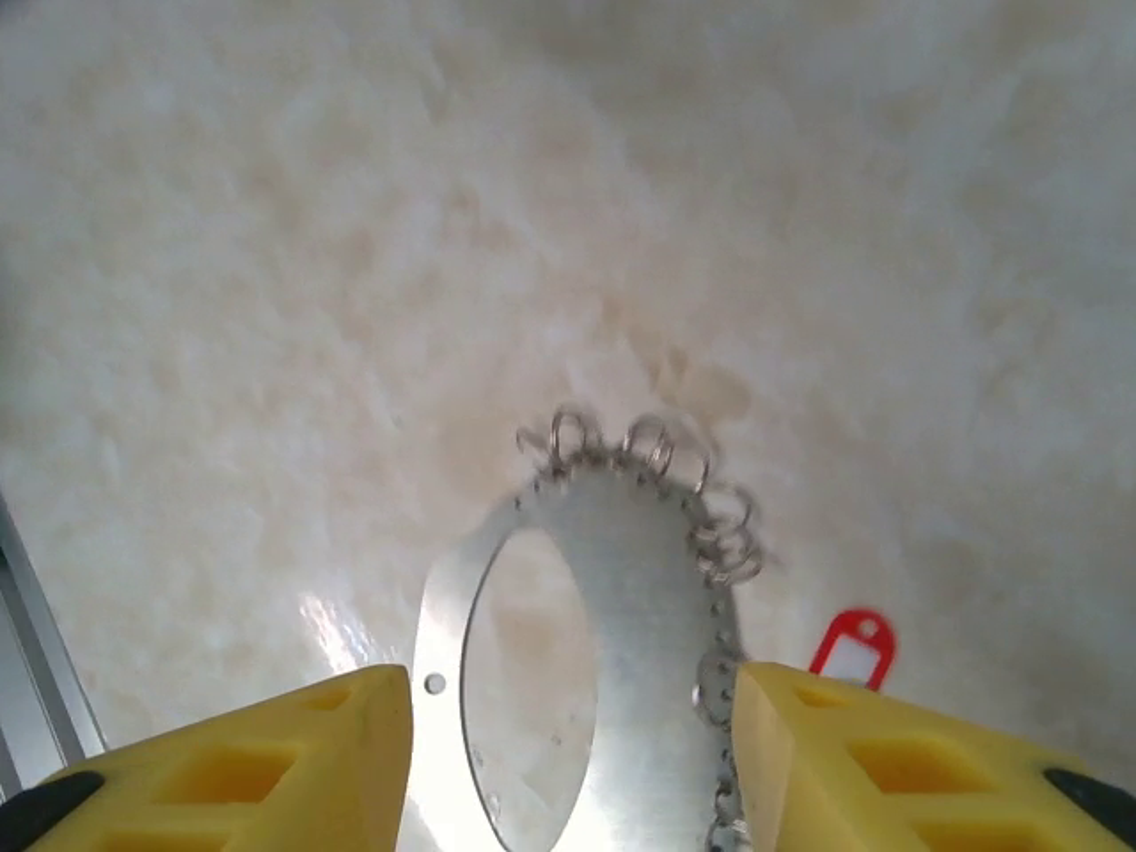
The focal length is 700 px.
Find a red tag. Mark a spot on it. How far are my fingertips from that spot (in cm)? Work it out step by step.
Where the fingertips would meet: pixel (573, 697), depth ~ 9.3 cm
Red tag: pixel (858, 646), depth ~ 23.5 cm
Forward = object depth - fingertip depth = 23.5 - 9.3 = 14.2 cm
Right of the fingertips ~ 9.7 cm
Down from the fingertips ~ 3.7 cm
Straight-line distance = sqrt(forward**2 + right**2 + down**2) = sqrt(14.2**2 + 9.7**2 + 3.7**2) = 17.6 cm
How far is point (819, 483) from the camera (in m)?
0.254
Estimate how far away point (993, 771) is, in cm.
6.3
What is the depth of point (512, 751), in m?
0.249
